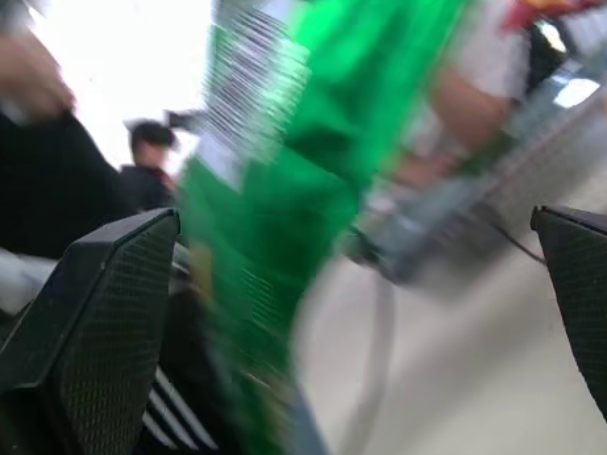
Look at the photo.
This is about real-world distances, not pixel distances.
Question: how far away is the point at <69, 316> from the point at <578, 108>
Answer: 593 mm.

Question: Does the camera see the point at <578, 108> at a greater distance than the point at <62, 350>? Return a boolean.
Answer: True

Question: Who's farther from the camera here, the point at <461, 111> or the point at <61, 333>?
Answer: The point at <461, 111>.

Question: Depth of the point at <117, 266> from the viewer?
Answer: 74 mm.

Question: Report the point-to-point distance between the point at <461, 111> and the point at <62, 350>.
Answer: 938 mm.

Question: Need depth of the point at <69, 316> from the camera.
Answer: 64 mm.

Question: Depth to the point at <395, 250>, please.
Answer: 530 mm.

